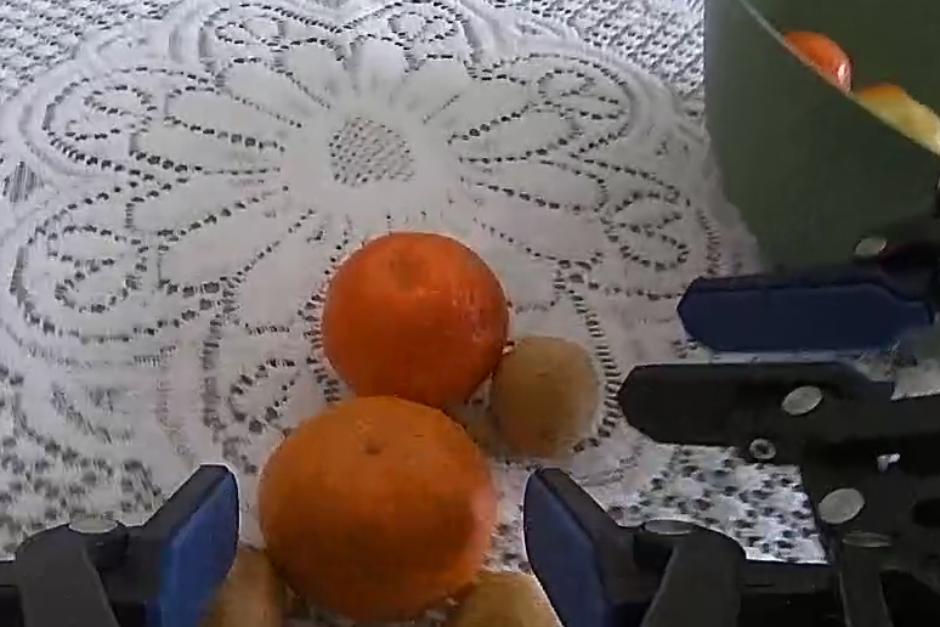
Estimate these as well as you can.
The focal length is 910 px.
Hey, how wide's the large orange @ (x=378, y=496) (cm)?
I'd estimate 4.5 cm.
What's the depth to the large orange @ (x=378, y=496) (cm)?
I'd say 16.2 cm.
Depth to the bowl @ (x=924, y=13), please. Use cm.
About 31.2 cm from the camera.
